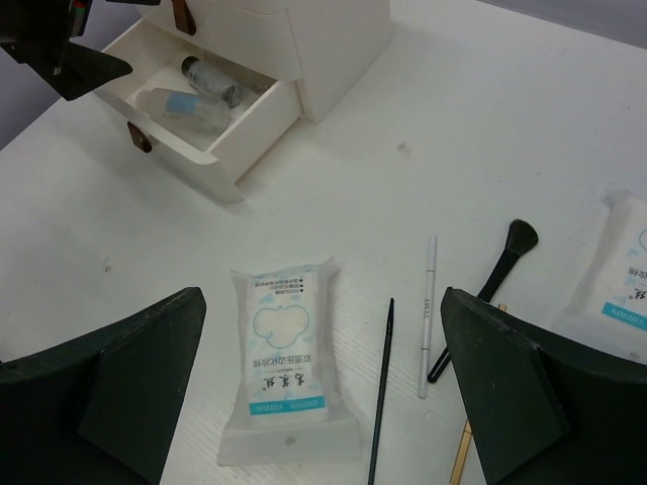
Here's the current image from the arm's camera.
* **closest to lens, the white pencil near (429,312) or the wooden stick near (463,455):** the wooden stick
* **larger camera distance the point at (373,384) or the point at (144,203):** the point at (144,203)
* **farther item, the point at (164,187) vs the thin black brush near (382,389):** the point at (164,187)
